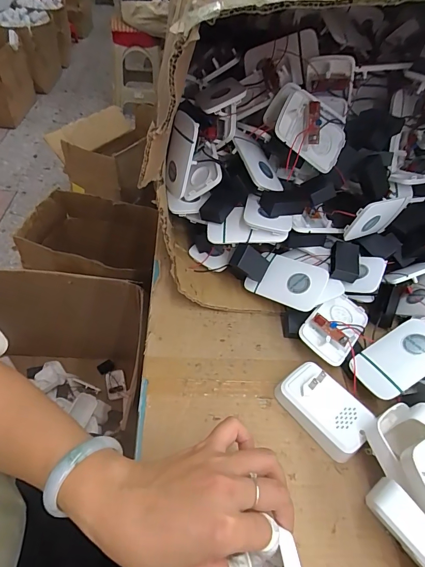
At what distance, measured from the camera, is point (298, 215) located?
0.439 m

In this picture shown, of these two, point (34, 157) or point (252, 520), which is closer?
point (252, 520)

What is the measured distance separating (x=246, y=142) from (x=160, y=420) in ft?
1.124

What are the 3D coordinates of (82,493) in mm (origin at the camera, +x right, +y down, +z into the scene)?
(-90, 145, 243)

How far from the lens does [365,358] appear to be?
38.5cm

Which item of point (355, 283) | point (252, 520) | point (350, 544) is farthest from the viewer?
point (355, 283)

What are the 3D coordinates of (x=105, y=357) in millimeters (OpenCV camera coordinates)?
(-354, 244, 1168)

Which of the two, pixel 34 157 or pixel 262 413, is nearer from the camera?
pixel 262 413

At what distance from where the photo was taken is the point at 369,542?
0.976 feet

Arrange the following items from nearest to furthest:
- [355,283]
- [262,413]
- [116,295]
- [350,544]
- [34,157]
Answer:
[350,544], [262,413], [355,283], [116,295], [34,157]

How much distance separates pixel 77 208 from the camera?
4.077 feet

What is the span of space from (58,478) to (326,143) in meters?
0.438

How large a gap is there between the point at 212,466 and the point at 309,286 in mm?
234

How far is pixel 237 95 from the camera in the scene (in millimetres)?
408

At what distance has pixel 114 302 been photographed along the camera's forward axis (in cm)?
98.7

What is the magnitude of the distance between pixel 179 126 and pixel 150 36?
7.418ft

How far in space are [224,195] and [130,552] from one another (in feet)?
1.194

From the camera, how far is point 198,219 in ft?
1.493

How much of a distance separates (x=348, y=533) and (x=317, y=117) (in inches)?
16.35

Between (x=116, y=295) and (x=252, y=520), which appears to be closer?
(x=252, y=520)

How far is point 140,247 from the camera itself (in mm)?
1269

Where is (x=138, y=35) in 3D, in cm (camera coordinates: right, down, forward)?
(-45.6, -153.4, 218.0)

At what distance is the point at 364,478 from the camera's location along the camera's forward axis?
32.9cm
